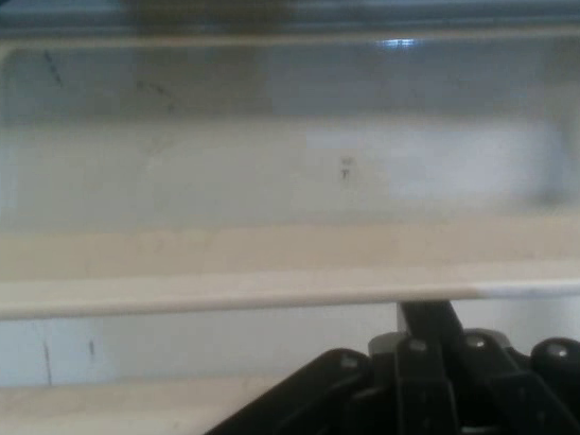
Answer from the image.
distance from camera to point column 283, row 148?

36.2 centimetres.

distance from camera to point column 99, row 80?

37.1 centimetres.

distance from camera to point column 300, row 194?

35.6 centimetres.

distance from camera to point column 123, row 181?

35.9 centimetres.

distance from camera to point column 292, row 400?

11.8 centimetres.

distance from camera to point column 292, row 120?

36.6 centimetres.

